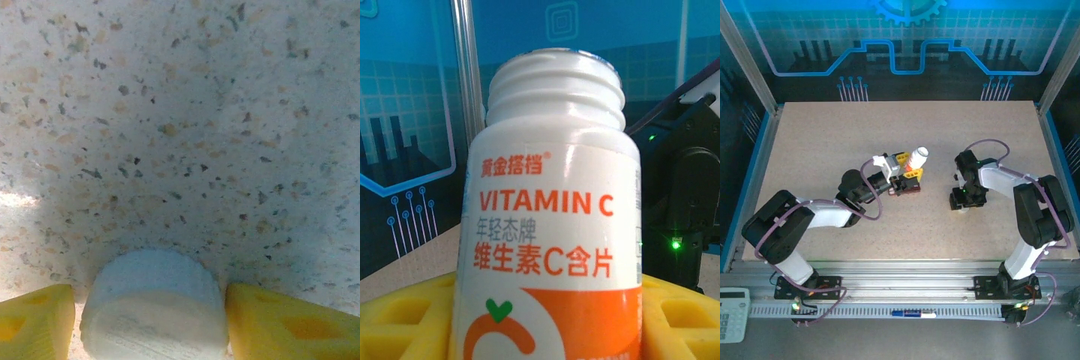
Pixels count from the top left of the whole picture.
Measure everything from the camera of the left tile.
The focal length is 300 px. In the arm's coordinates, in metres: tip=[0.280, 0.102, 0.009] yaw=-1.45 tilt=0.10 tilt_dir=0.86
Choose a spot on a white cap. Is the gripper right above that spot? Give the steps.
White cap: at (155, 308)
Spot straight below the gripper: (148, 298)
Error right in the picture ≈ 0.002 m
Error up in the picture ≈ 0.011 m (as if seen from straight overhead; perspective puts the point's pixel below the landing spot)
Picture right, in the arm's axes = (cos(yaw), sin(yaw)) = (cos(-1.45), sin(-1.45)) = (0.121, -0.993)
Picture up, in the arm's axes = (-sin(yaw), cos(yaw)) = (0.993, 0.121)
Move = error right · picture right + error up · picture up = 0.002 · (0.121, -0.993) + 0.011 · (0.993, 0.121) = (0.011, -0.001) m
Goal = tip + move = (0.280, 0.102) + (0.011, -0.001) = (0.291, 0.101) m
Distance to move = √(0.011² + (-0.001)²) = 0.011 m
Lined up (within 0.02 m)? 0.011 < 0.02, so yes
